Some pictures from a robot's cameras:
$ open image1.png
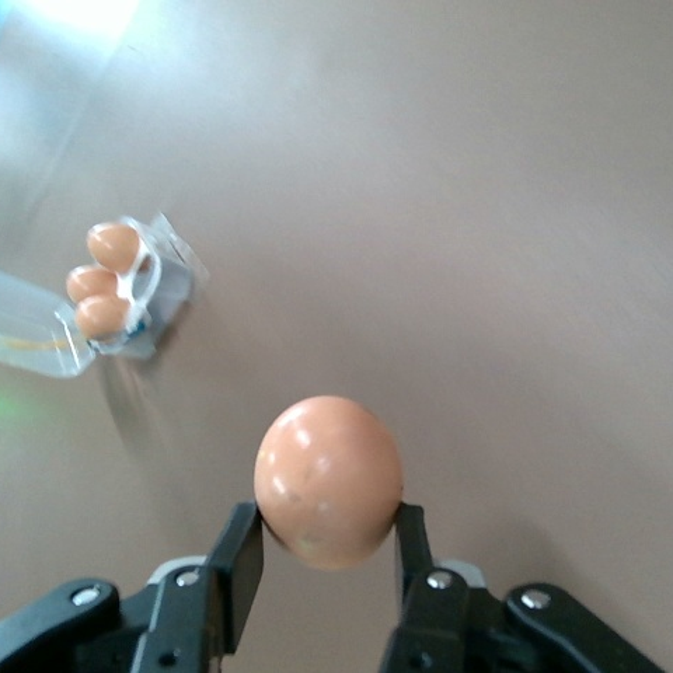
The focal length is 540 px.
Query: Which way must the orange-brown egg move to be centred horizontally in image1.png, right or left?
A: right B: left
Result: A
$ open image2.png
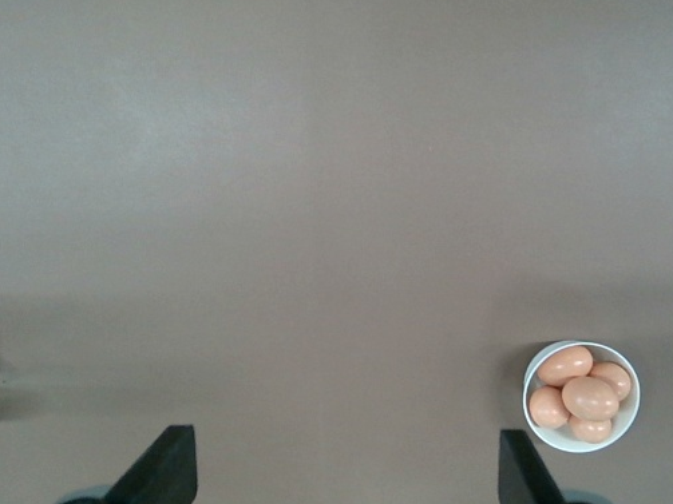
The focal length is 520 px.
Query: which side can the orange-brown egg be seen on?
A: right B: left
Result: A
